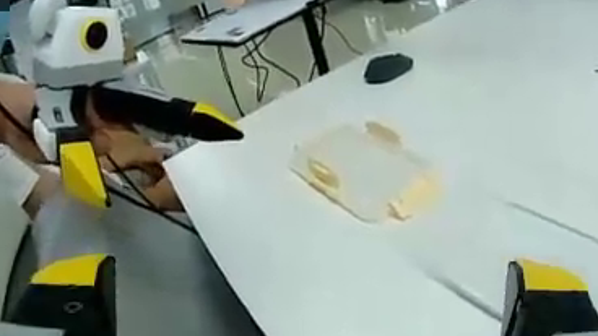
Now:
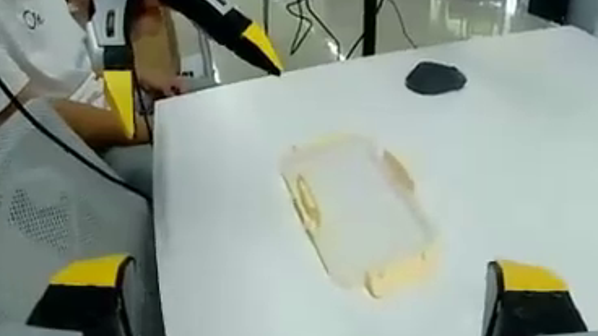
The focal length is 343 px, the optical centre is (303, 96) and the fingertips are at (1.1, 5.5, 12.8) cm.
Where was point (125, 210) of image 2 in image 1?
[182, 245]
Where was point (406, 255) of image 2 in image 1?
[412, 181]
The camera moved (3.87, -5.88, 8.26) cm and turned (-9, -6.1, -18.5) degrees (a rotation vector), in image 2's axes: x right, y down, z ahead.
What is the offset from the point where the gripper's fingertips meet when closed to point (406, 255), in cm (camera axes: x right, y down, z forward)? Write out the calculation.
Match in image 1: (412, 181)
Lens distortion: too large to triangulate
Estimated depth ≈ 26.9 cm
Right of the camera ≈ 9.0 cm
Down from the camera ≈ 14.0 cm
Offset = (right, down, depth) - fingertips = (9.0, 14.0, 26.9) - (1.1, 5.5, 12.8) = (7.9, 8.5, 14.1) cm
Between the fingers? no
